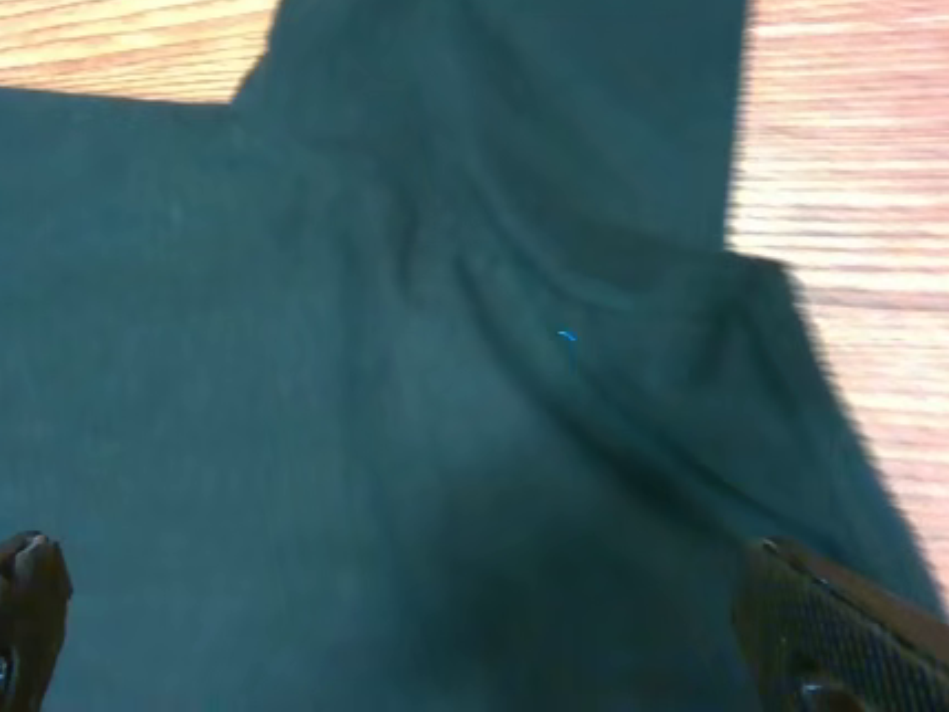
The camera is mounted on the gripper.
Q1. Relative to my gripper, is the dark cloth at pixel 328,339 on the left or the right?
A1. Going by the photo, left.

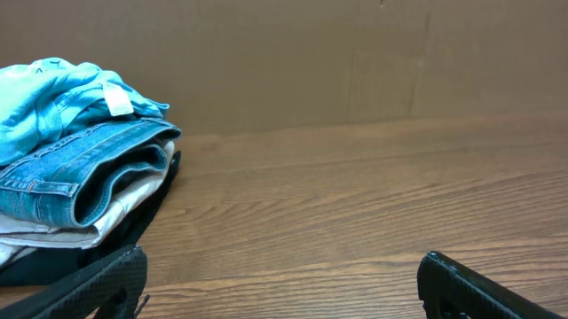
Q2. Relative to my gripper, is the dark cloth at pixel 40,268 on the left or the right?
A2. Going by the photo, left.

